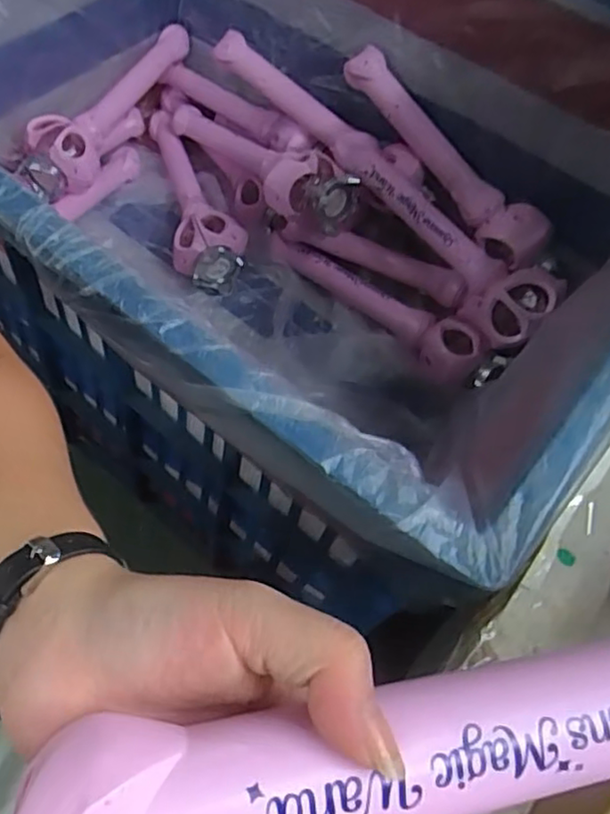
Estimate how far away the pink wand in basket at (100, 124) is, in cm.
92.3
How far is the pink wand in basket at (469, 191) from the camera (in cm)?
78.3
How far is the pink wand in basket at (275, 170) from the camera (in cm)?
87.7
